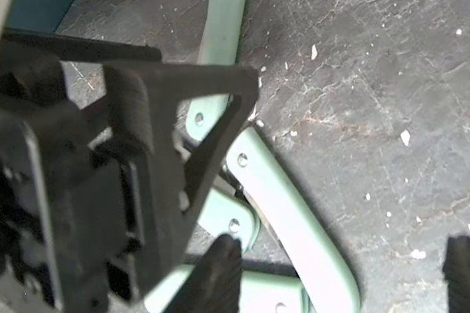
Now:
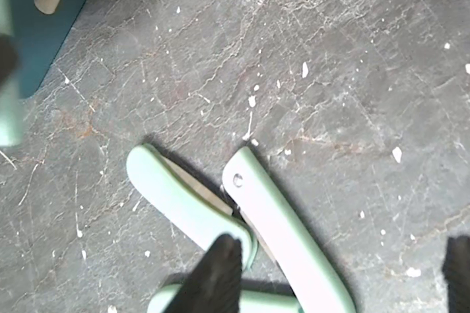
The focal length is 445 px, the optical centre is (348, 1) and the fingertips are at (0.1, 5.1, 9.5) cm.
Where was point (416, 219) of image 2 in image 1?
[423, 201]
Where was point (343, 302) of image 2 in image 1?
[346, 283]
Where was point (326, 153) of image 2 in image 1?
[333, 135]
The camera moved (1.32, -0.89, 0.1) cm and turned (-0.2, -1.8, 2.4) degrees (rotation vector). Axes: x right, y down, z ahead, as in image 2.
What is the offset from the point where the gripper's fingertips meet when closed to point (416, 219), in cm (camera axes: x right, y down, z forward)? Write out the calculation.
Same point in image 1: (423, 201)
Lens distortion: small
Without the rotation = (423, 201) rotated by (0.2, 1.8, -2.4) degrees = (446, 197)
Disparity in x = 446 - 416 = 30 px
Pixels from centre = 446 - 348 = 98 px
Depth = (focal length × move right - pixels from centre × move ahead) / disparity = (445 × 1.32 - 98 × 0.1) / 30 = (587.4 - 9.8) / 30 = 577.6 / 30 = 19.3 cm
Right of the camera ≈ 3.0 cm
Down from the camera ≈ 8.8 cm
Offset = (right, down, depth) - fingertips = (3.0, 8.8, 19.3) - (0.1, 5.1, 9.5) = (2.9, 3.7, 9.8) cm
Between the fingers? no
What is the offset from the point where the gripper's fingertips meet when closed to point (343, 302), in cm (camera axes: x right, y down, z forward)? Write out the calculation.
Same point in image 1: (346, 283)
Lens distortion: small
Without the rotation = (346, 283) rotated by (0.2, 1.8, -2.4) degrees = (372, 281)
Disparity in x = 372 - 343 = 29 px
Pixels from centre = 372 - 348 = 24 px
Depth = (focal length × move right - pixels from centre × move ahead) / disparity = (445 × 1.32 - 24 × 0.1) / 29 = (587.4 - 2.4) / 29 = 585 / 29 = 20.2 cm
Right of the camera ≈ -0.2 cm
Down from the camera ≈ 12.8 cm
Offset = (right, down, depth) - fingertips = (-0.2, 12.8, 20.2) - (0.1, 5.1, 9.5) = (-0.3, 7.7, 10.7) cm
Between the fingers? no
